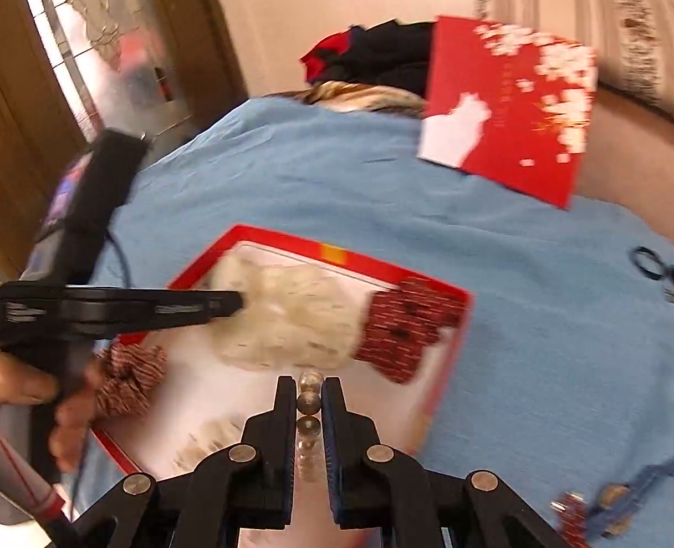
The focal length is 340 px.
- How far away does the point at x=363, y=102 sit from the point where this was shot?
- 60.3 centimetres
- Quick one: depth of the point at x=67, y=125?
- 64.0 centimetres
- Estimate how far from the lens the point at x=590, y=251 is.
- 31.7 centimetres
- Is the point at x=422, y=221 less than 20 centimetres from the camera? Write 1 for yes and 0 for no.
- 0
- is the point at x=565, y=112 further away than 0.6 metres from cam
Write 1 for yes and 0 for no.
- 0
